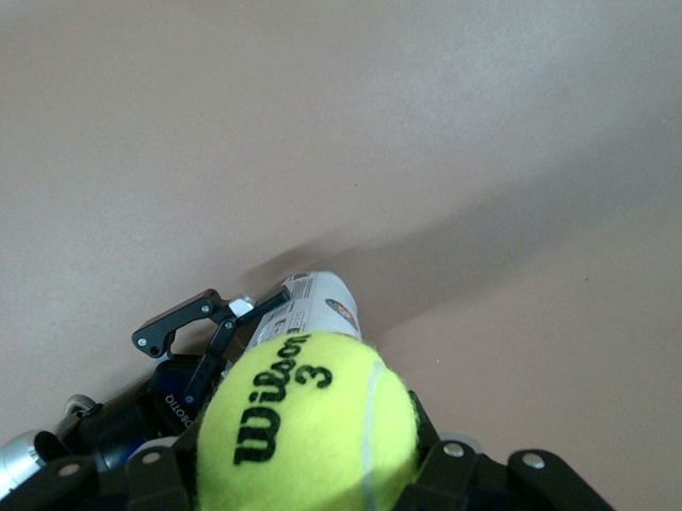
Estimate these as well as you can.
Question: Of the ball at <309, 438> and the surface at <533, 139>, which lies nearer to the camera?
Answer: the ball at <309, 438>

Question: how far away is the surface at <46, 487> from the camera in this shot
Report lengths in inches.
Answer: about 3.8 inches

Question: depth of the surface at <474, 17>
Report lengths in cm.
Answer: about 33.4 centimeters

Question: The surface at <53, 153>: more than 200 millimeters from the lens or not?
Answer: yes

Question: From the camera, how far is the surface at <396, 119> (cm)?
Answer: about 35.0 centimeters

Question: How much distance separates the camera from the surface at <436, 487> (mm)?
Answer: about 90 millimeters

